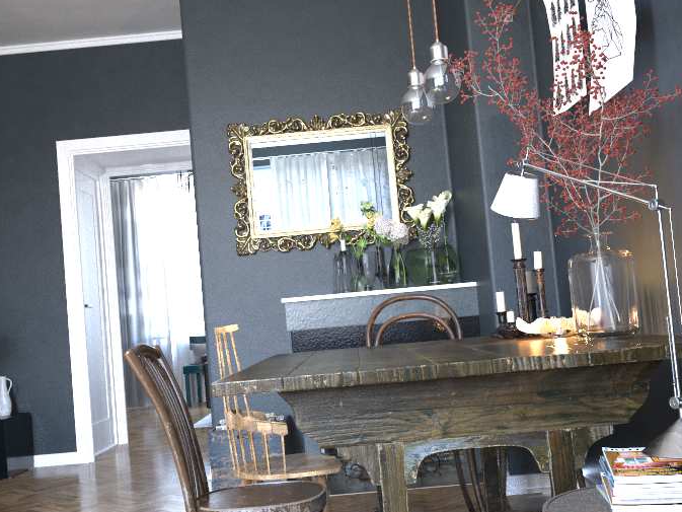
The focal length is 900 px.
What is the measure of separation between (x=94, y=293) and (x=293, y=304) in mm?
2898

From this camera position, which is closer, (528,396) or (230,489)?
(528,396)

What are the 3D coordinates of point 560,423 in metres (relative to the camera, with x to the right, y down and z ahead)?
(0.50, 0.38, 2.06)

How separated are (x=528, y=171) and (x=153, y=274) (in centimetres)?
750

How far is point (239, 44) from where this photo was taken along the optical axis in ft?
17.4

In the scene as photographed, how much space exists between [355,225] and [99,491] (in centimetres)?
207

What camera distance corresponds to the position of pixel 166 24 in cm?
631

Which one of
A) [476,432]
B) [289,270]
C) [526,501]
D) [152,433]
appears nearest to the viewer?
[476,432]

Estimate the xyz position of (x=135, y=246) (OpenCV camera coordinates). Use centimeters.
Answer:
(-251, -11, 1094)

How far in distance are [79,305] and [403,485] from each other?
4707 mm

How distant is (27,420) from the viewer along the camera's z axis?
20.3ft

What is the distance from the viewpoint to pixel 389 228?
483 cm

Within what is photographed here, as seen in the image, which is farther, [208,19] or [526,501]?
[208,19]

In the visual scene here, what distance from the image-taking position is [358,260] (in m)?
4.98

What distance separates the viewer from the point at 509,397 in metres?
2.06

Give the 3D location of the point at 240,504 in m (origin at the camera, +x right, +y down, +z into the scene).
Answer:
(-0.25, 0.62, 2.24)

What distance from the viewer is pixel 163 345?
10.9 metres

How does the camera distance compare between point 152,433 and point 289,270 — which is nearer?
point 289,270

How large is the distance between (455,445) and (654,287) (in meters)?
1.07

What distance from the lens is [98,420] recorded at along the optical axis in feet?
22.2

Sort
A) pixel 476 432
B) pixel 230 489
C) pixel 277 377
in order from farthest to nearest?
pixel 230 489, pixel 476 432, pixel 277 377

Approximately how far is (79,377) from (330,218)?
2392mm

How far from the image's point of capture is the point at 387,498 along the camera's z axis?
6.74 ft
